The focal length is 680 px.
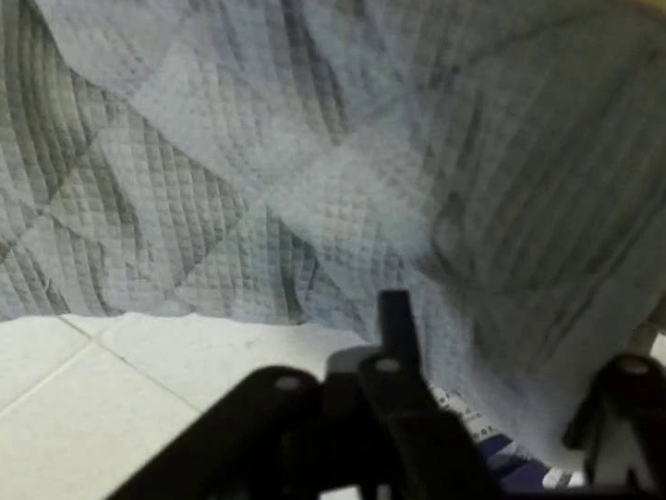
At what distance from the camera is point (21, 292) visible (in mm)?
209

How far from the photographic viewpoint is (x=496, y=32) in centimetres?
15.0

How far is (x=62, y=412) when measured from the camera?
30.2cm

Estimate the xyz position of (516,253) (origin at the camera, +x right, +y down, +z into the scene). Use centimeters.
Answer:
(4.1, 0.1, 15.0)

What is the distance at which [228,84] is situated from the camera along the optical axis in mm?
174

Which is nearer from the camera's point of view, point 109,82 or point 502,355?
point 502,355

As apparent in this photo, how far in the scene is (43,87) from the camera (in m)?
0.190

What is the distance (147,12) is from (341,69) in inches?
2.09

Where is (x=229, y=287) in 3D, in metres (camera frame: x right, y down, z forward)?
(-0.032, 0.012, 0.213)

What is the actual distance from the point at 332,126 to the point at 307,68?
1.5 centimetres

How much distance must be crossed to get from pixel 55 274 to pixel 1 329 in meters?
0.081

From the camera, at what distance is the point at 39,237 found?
0.661 feet

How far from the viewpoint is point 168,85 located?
181 mm

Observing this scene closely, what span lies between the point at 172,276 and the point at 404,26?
10.5 cm

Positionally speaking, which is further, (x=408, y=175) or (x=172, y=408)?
(x=172, y=408)

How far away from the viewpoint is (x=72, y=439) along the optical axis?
0.313 metres

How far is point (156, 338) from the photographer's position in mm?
294

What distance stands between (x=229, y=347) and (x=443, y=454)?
0.226m

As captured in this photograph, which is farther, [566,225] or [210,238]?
[210,238]

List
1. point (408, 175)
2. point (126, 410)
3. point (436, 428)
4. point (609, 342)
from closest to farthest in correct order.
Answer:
point (436, 428)
point (609, 342)
point (408, 175)
point (126, 410)

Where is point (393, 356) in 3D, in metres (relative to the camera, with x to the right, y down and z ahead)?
(0.012, 0.020, 0.130)

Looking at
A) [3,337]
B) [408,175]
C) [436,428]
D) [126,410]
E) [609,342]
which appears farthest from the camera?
[126,410]

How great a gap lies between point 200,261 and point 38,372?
0.404 feet
